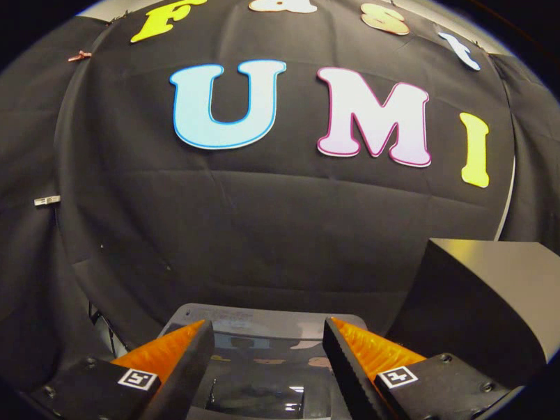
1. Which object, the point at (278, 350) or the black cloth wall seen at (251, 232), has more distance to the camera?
The black cloth wall seen at (251, 232)
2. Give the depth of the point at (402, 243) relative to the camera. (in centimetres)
63.1 cm
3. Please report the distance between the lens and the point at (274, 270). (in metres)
0.653 m
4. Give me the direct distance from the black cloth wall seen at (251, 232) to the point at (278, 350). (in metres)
0.389 m
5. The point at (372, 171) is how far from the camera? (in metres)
0.589 m
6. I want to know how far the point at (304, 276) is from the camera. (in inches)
25.9 in
